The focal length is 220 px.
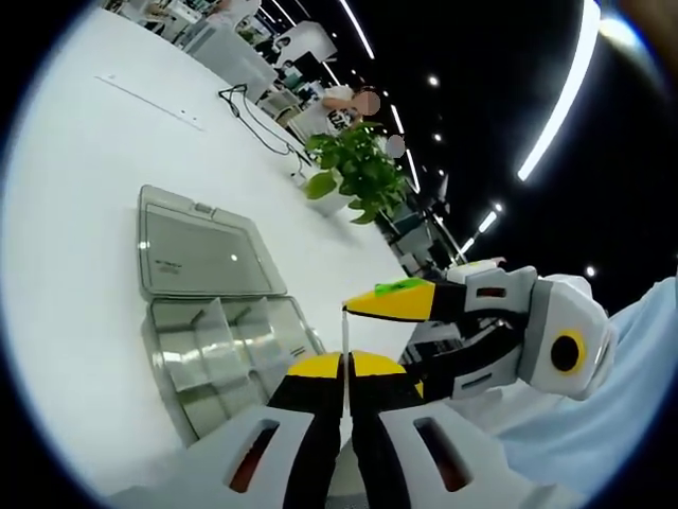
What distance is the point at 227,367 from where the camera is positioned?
0.434 ft

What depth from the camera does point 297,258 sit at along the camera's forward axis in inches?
15.67

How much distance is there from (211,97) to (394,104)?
16.457ft

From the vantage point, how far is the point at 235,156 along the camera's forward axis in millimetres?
404

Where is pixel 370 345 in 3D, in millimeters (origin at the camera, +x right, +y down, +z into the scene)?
(54, 192, 439)

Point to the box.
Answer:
(175,398)

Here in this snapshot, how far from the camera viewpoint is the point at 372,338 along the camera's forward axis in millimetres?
468

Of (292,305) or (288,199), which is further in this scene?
(288,199)

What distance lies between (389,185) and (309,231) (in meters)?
0.283

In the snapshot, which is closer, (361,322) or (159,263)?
(159,263)

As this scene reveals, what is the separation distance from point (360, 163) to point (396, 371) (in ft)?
1.978

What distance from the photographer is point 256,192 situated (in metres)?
0.402

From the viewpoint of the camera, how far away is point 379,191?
0.624 meters

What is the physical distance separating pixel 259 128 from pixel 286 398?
81.7 cm

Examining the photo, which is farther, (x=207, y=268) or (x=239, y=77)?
(x=239, y=77)

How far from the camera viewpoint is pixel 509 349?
0.375 ft

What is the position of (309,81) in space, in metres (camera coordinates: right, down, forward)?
(-0.599, -2.974, 2.987)

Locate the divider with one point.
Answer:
[345, 328]

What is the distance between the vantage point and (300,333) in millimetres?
224
